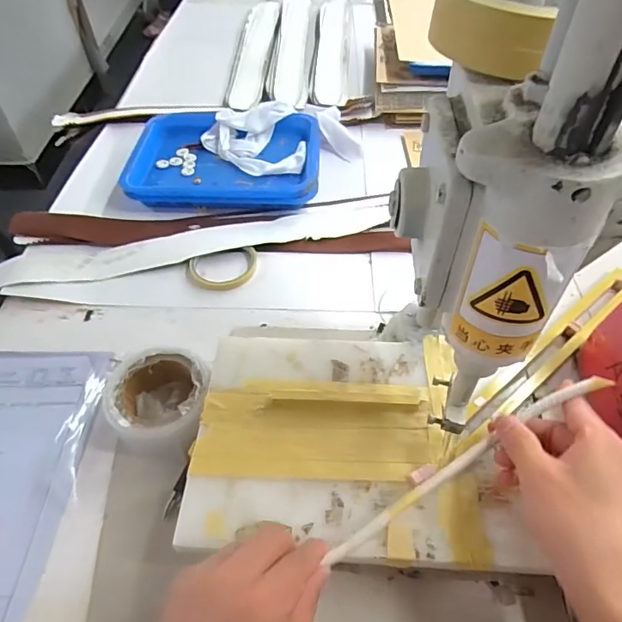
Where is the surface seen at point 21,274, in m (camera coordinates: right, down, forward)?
(-0.358, -0.045, 0.592)

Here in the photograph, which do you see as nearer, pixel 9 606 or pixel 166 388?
pixel 9 606

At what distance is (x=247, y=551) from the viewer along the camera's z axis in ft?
0.949

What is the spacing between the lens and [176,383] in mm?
516

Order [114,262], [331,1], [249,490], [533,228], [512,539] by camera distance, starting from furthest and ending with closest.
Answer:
[331,1], [114,262], [249,490], [512,539], [533,228]

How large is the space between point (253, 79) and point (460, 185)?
78.7 centimetres

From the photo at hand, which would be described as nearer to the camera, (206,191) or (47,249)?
(47,249)

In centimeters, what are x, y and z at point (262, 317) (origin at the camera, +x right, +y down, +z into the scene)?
(-5.9, 0.8, 57.9)

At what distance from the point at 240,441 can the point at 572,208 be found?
1.011 ft

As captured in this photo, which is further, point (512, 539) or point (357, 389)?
point (357, 389)

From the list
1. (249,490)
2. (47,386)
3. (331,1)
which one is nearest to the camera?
(249,490)

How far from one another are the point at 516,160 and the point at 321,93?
74.5 cm

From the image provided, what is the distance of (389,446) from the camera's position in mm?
406

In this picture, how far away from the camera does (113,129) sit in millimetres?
817

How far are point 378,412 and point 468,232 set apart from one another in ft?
0.712

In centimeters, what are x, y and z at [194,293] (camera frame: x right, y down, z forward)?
(-14.6, -2.2, 60.1)

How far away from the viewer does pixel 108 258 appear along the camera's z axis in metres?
0.628

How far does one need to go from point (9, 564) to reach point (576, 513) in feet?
1.433

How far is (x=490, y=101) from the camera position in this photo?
252mm

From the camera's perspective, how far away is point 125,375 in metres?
0.471

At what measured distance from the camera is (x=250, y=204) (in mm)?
692

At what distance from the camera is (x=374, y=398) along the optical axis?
0.428m

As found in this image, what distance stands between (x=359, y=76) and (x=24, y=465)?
33.82 inches
